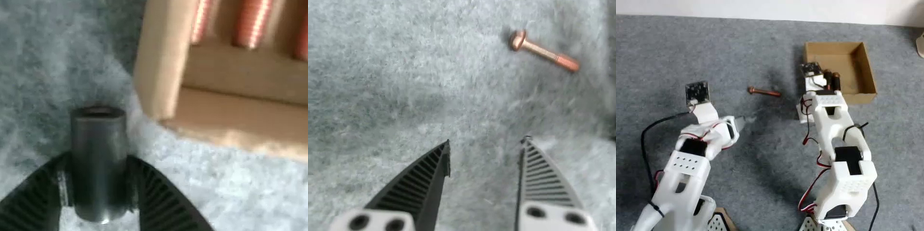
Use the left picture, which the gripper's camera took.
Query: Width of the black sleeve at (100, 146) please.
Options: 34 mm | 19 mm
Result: 19 mm
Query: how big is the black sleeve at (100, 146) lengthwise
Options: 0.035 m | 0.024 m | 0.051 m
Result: 0.035 m
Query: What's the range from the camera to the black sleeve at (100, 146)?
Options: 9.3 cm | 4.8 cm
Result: 9.3 cm
